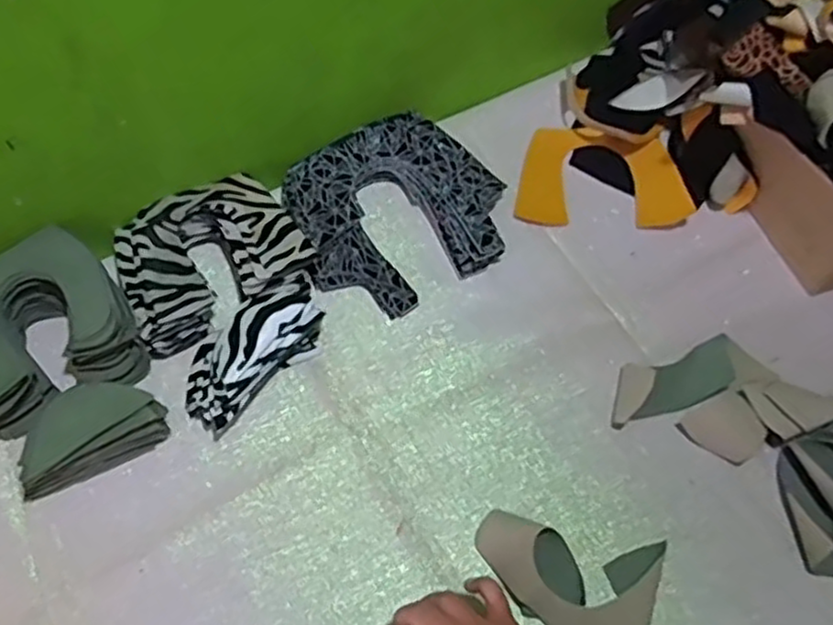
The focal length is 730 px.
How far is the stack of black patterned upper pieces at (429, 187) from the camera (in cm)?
70.0
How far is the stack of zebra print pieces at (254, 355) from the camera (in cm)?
63.2
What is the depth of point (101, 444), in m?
0.585
